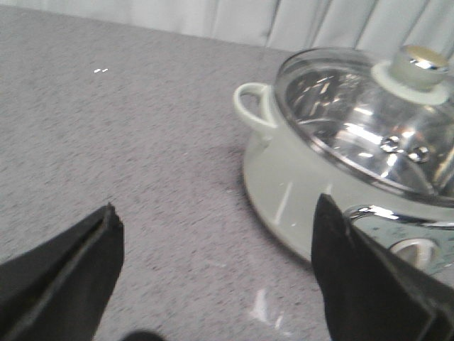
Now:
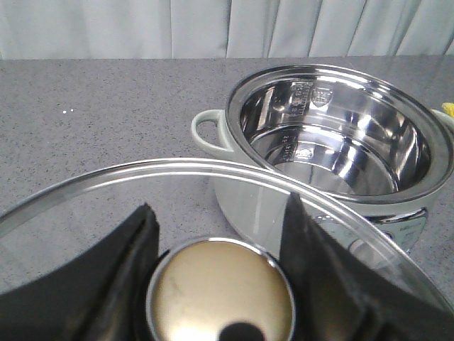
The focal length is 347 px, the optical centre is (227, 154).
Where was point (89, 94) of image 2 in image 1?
[123, 58]
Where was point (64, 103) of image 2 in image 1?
[97, 62]
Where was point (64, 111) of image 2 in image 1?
[97, 71]
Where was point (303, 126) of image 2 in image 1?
[345, 124]
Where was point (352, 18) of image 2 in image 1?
[404, 26]
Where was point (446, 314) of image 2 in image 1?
on the gripper
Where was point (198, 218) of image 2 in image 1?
[220, 198]
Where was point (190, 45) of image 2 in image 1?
[232, 27]
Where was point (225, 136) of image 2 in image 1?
[268, 110]
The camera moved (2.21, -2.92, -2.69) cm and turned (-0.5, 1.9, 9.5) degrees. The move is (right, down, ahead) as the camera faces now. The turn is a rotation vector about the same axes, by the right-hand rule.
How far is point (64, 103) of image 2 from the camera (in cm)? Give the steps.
Match in image 1: (97, 62)
Lens distortion: small
Without the rotation = (97, 62) rotated by (0.5, -1.9, -9.5) degrees = (70, 82)
Disparity in y = 82 - 103 = -21 px
Pixels from centre = 82 - 154 = -72 px
Depth = (focal length * move down - pixels from centre * move ahead) / disparity = (347 * (-2.92) - (-72) * (-2.69)) / (-21) = (-1013.24 - 193.68) / (-21) = -1206.92 / (-21) = 57.5 cm
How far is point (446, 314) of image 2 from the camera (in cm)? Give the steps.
Match in image 1: it moves with the camera, so can't triangulate
Depth: about 6.8 cm
